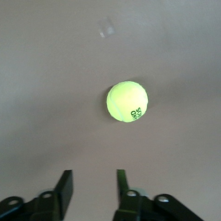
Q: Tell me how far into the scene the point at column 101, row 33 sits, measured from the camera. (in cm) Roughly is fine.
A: 30 centimetres.
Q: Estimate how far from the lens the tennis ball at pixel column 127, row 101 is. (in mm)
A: 273 millimetres.
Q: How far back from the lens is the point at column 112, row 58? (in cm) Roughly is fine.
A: 31 centimetres.
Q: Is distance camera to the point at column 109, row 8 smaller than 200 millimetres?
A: Nope.
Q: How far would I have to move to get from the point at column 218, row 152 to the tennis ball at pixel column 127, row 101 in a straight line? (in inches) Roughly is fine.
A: 10 inches.
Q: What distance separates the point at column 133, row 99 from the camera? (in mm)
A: 273 millimetres.
